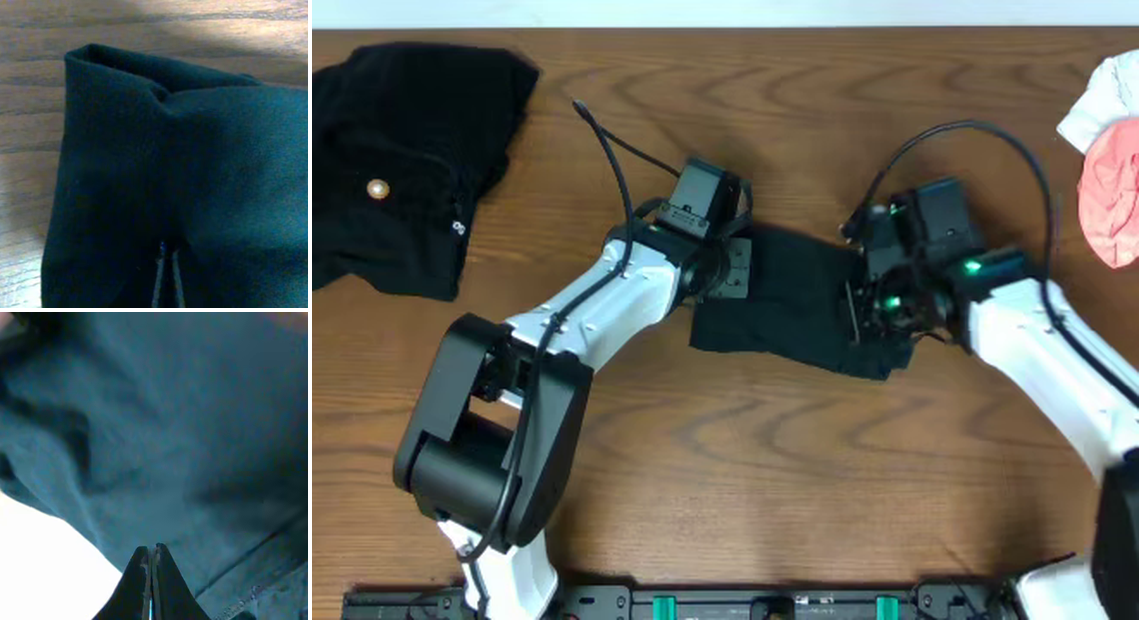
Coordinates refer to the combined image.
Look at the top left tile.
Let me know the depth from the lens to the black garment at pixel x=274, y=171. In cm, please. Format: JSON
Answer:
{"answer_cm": 12.9}
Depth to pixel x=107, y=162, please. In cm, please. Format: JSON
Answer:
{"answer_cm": 11.4}
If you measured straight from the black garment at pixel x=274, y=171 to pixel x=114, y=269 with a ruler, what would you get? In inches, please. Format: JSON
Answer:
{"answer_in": 3.3}
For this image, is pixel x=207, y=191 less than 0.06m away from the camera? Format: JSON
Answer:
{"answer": false}
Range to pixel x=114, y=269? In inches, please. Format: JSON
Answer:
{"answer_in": 4.6}
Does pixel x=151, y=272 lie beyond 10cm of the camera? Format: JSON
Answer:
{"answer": false}
